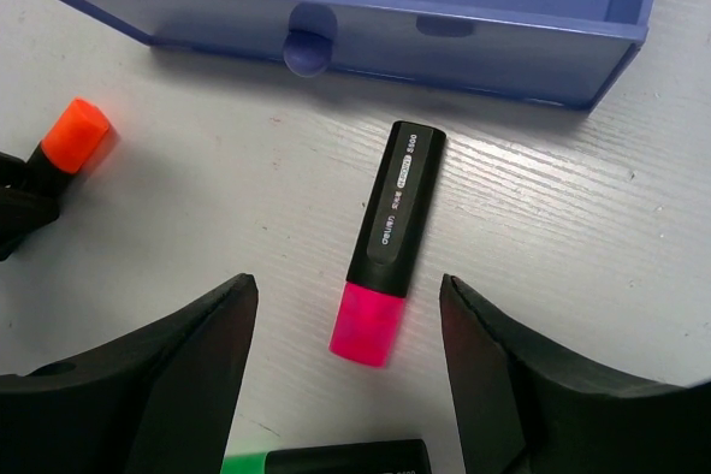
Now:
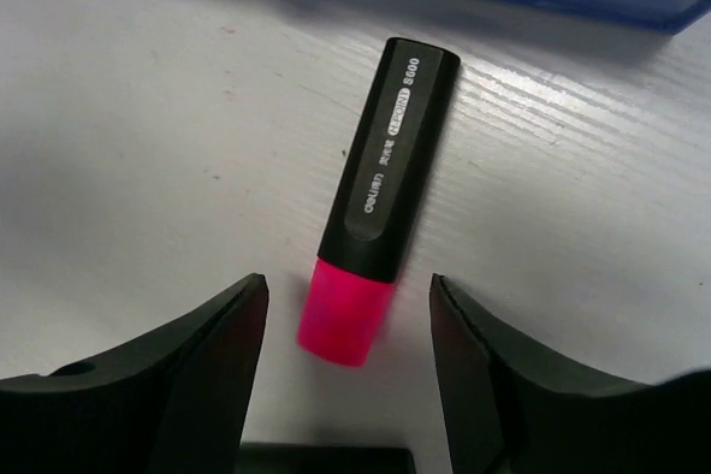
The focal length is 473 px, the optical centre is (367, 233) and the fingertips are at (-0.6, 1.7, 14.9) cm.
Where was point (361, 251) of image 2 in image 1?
[380, 274]
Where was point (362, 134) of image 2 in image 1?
[378, 188]
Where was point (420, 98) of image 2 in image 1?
[419, 161]
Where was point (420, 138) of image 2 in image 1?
[420, 190]
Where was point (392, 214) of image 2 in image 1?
[403, 244]
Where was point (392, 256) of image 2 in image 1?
[404, 277]
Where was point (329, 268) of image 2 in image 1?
[355, 288]
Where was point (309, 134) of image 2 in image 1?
[337, 191]
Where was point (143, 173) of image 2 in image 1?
[206, 227]
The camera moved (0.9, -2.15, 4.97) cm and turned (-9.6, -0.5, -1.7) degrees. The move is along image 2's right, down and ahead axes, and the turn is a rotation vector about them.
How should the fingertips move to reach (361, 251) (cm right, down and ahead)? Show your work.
Match in image 1: (380, 274)
Lens distortion: small
With the camera's turn undone = (380, 274) rotated by (9.6, 0.5, 1.7) degrees = (384, 195)
Parallax in y = 195 - 251 = -56 px
Pixels from centre = 195 - 233 = -38 px
Depth = (focal length × move down - pixels from centre × move ahead) / parallax = (473 × (-2.15) - (-38) × 4.97) / (-56) = (-1016.95 - (-188.86)) / (-56) = -828.09 / (-56) = 14.8 cm
Right of the camera = (x - centre x) × depth / focal length = (361 - 367) × 14.8 / 473 = -0.2 cm
Down from the camera = (y - centre y) × depth / focal length = (251 - 233) × 14.8 / 473 = 0.6 cm
From the fingertips = (right, down, depth) - fingertips = (-0.2, 0.6, 14.8) - (-0.6, 1.7, 14.9) = (0.4, -1.1, -0.1) cm
Between the fingers? maybe
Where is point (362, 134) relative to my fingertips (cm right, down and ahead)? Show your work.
Match in image 1: (378, 188)
Lens distortion: small
With the camera's turn undone = (378, 188) rotated by (9.6, 0.5, 1.7) degrees = (385, 106)
Parallax in y = 106 - 134 = -28 px
Pixels from centre = 106 - 233 = -127 px
Depth = (focal length × move down - pixels from centre × move ahead) / parallax = (473 × (-2.15) - (-127) × 4.97) / (-28) = (-1016.95 - (-631.19)) / (-28) = -385.76 / (-28) = 13.8 cm
Right of the camera = (x - centre x) × depth / focal length = (362 - 367) × 13.8 / 473 = -0.1 cm
Down from the camera = (y - centre y) × depth / focal length = (134 - 233) × 13.8 / 473 = -2.9 cm
From the fingertips = (right, down, depth) - fingertips = (-0.1, -2.9, 13.8) - (-0.6, 1.7, 14.9) = (0.5, -4.6, -1.1) cm
Between the fingers? no
